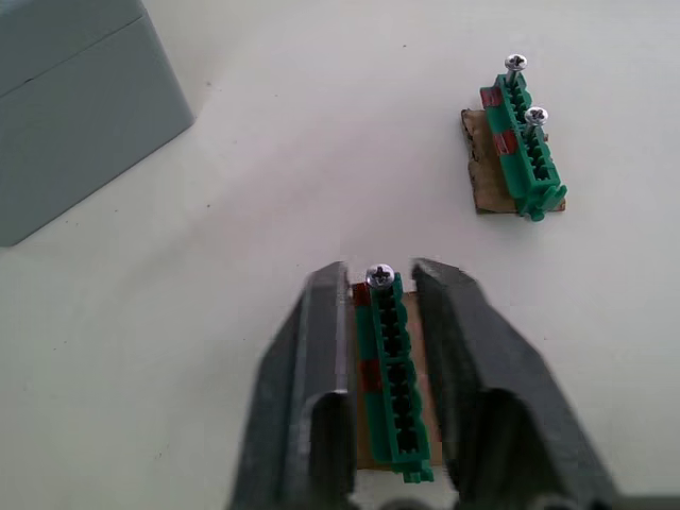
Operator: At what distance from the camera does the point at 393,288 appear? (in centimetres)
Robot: 10.9 centimetres
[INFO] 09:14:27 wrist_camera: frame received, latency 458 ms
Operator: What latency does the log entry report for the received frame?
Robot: 458 ms
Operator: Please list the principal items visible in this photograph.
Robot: box, slotted green parts, screws, cardboard, gripper fingers
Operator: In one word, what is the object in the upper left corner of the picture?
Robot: box
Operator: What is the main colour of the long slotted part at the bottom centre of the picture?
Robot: green
